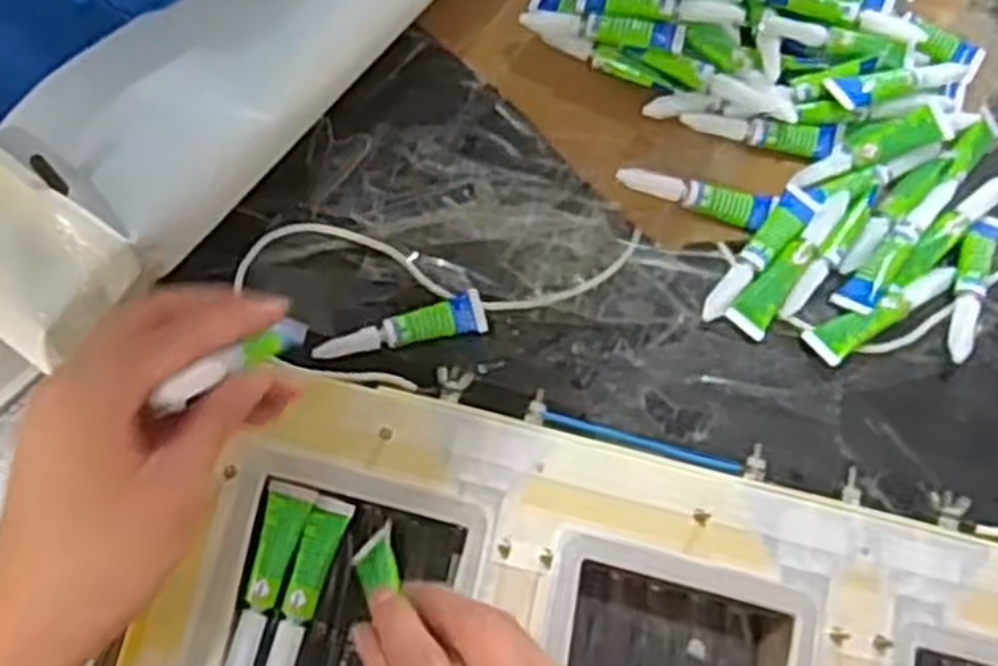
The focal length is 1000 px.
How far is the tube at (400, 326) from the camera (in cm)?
47.2
